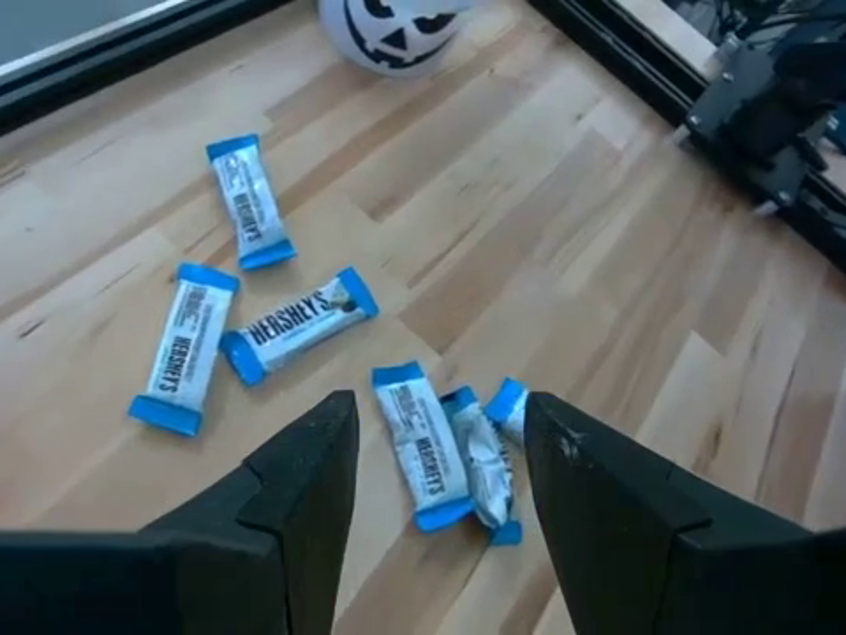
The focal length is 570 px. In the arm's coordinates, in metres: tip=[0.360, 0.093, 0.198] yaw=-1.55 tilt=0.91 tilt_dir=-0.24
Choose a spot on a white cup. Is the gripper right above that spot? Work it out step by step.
White cup: at (383, 27)
Going straight down, the gripper lands at: (285, 558)
Offset right in the image ≈ 0.028 m
Offset up in the image ≈ 0.349 m
Image right, in the arm's axes = (cos(yaw), sin(yaw)) = (cos(-1.55), sin(-1.55)) = (0.021, -1.000)
Image up, in the arm's axes = (-sin(yaw), cos(yaw)) = (1.000, 0.021)
Move = offset right × image right + offset up × image up = 0.028 × (0.021, -1.000) + 0.349 × (1.000, 0.021) = (0.350, -0.021) m
Goal = tip + move = (0.360, 0.093) + (0.350, -0.021) = (0.710, 0.072) m
Length of the move = √(0.350² + (-0.021)²) = 0.351 m
Lined up (within 0.02 m)? 0.351 ≥ 0.02, so no
